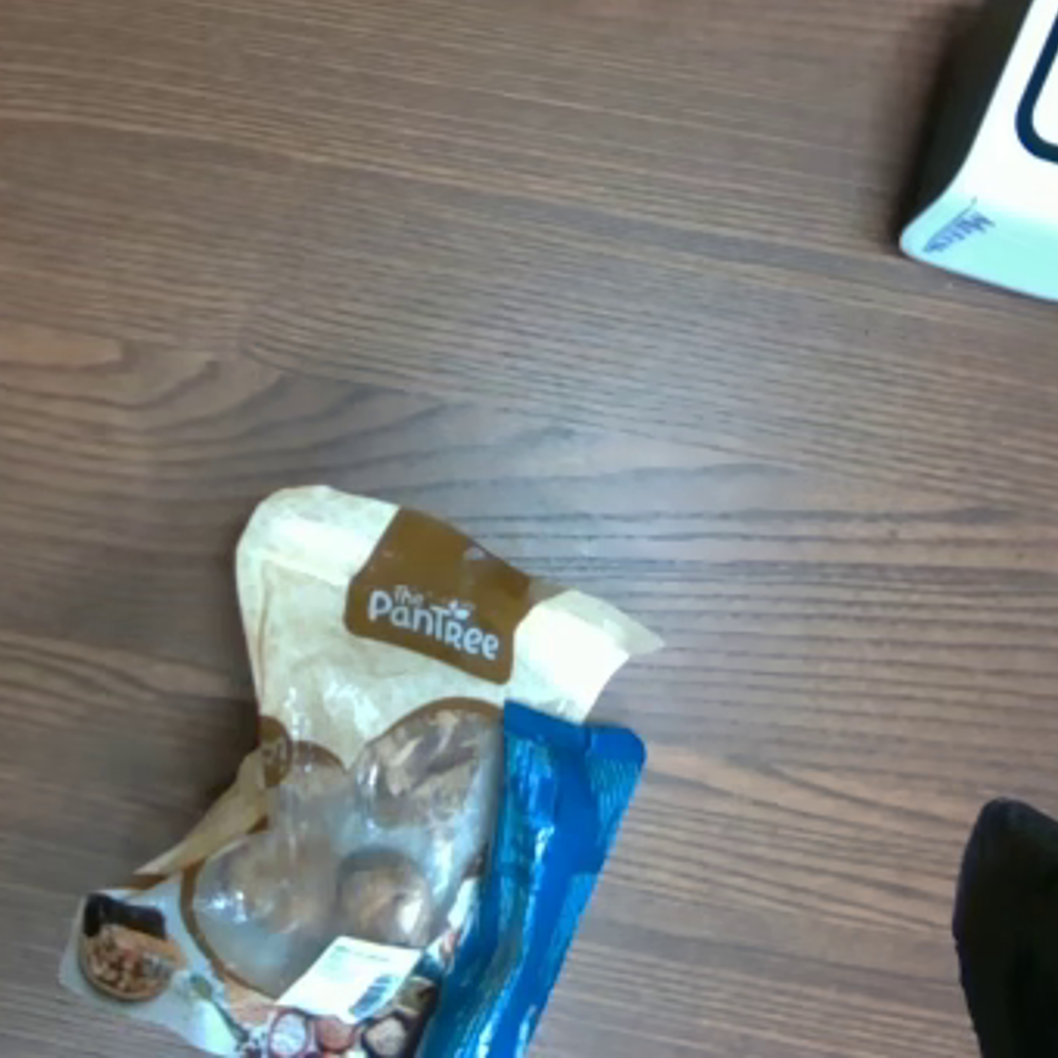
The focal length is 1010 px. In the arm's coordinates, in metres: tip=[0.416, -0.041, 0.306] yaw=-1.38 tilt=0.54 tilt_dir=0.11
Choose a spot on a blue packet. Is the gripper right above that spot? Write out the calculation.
Blue packet: pixel (574, 763)
Going straight down, the gripper lands at: (368, 659)
Offset right in the image: about 0.077 m
Offset up in the image: about -0.039 m
Image right, in the arm's axes = (cos(yaw), sin(yaw)) = (cos(-1.38), sin(-1.38)) = (0.190, -0.982)
Image up, in the arm's axes = (-sin(yaw), cos(yaw)) = (0.982, 0.190)
Move = offset right * image right + offset up * image up = 0.077 * (0.190, -0.982) + (-0.039) * (0.982, 0.190) = (-0.024, -0.083) m
Target = tip + move = (0.416, -0.041) + (-0.024, -0.083) = (0.392, -0.124) m
Length of the move = sqrt((-0.024)^2 + (-0.083)^2) = 0.086 m
Lined up (within 0.02 m)? 0.086 >= 0.02, so no
